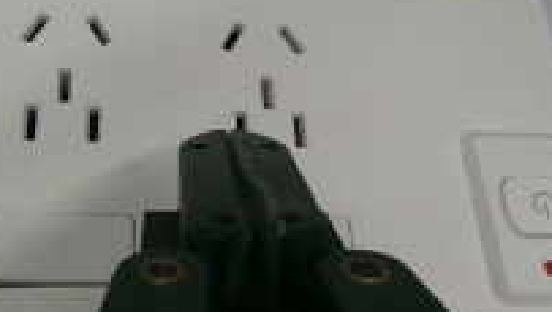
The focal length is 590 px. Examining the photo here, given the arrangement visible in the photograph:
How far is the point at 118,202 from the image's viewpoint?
110 mm

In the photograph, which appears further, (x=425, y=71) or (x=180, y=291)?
(x=425, y=71)

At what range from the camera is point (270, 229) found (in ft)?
0.250

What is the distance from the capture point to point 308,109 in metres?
0.129

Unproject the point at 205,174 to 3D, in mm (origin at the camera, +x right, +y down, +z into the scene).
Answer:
(-11, 3, 87)

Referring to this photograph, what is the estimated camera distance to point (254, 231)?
79mm

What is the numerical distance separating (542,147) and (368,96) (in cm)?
4.0

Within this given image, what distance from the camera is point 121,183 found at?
0.111 m

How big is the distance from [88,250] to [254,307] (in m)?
0.042

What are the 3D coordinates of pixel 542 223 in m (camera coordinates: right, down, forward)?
(0.054, 0.014, 0.130)

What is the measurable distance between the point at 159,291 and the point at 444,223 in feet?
0.250

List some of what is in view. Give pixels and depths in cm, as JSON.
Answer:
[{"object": "power button", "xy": [542, 207], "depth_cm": 13.1}]

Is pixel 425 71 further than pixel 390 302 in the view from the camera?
Yes

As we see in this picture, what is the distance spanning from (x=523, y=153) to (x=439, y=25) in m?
0.036

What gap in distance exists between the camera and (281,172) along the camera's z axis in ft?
0.285

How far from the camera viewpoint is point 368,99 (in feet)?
0.440

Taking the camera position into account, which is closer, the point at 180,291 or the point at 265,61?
the point at 180,291

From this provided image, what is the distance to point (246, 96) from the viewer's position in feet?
0.415
